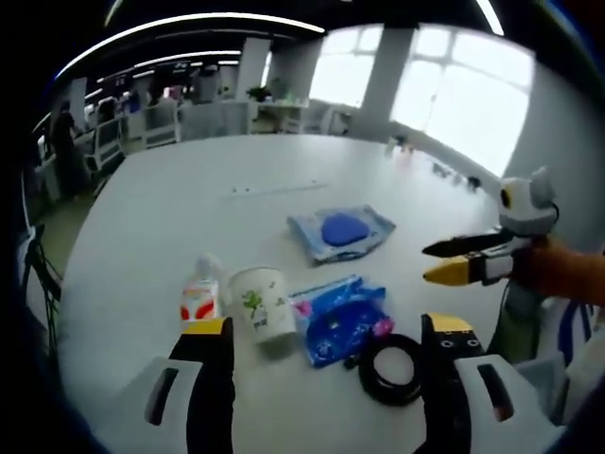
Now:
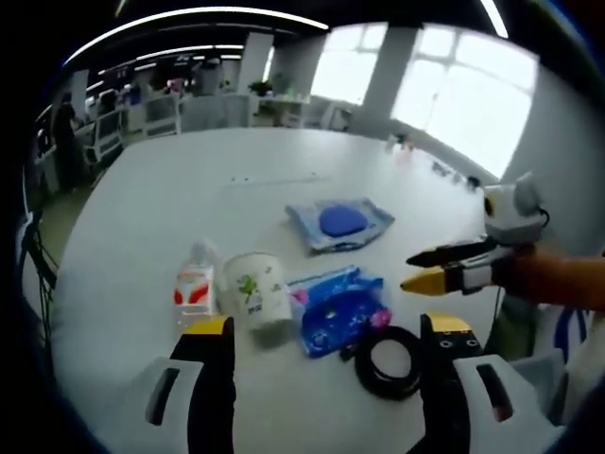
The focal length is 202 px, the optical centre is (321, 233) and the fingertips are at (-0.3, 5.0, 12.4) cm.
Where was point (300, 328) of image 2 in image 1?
[305, 340]
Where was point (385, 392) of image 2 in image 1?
[388, 399]
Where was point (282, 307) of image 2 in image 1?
[286, 321]
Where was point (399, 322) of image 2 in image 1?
[401, 330]
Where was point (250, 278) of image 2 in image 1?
[254, 293]
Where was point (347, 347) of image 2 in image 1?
[350, 357]
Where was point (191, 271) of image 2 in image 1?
[196, 287]
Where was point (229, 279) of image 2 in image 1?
[234, 294]
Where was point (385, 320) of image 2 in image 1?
[387, 328]
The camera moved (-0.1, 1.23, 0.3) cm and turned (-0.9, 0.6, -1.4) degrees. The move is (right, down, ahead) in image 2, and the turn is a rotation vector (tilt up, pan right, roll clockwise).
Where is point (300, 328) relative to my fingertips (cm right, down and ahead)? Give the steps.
Same point in image 1: (305, 340)
Lens distortion: small
Corrected for the turn = (305, 340) rotated by (0.9, -0.6, 1.4) degrees = (300, 336)
Disparity in y = 336 − 328 = 8 px, too small to triangulate
Depth ≈ 21.5 cm
Right of the camera ≈ -2.4 cm
Down from the camera ≈ 11.1 cm
From the fingertips = (right, down, depth) − fingertips = (-2.4, 11.1, 21.5) − (-0.3, 5.0, 12.4) = (-2.1, 6.1, 9.1) cm
Between the fingers? no
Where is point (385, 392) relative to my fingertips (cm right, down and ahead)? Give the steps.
Same point in image 1: (388, 399)
Lens distortion: too large to triangulate
Depth ≈ 17.4 cm
Right of the camera ≈ 7.6 cm
Down from the camera ≈ 18.9 cm
From the fingertips = (right, down, depth) − fingertips = (7.6, 18.9, 17.4) − (-0.3, 5.0, 12.4) = (7.9, 13.9, 5.0) cm
Between the fingers? no
